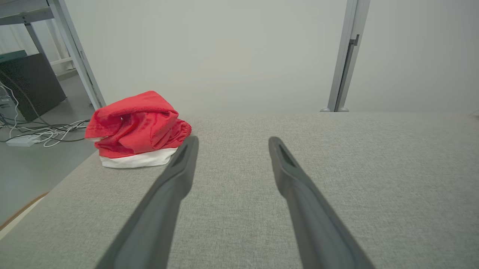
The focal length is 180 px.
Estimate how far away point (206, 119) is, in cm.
43.3
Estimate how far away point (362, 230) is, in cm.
18.6
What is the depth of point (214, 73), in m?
0.701
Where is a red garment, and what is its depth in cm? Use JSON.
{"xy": [140, 124], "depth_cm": 30.0}
